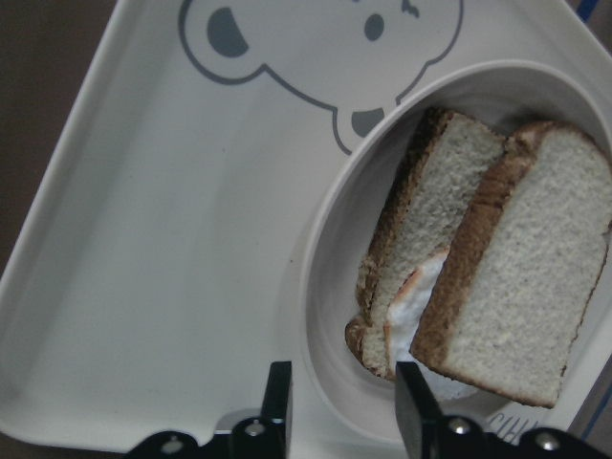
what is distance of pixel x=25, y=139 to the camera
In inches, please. 5.8 inches
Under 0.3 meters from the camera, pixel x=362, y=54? yes
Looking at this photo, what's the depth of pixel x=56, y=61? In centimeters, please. 14.4 centimeters
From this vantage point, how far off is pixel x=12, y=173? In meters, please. 0.148 meters
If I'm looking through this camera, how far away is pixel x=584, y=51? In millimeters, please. 232 millimeters
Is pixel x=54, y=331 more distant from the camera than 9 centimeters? yes
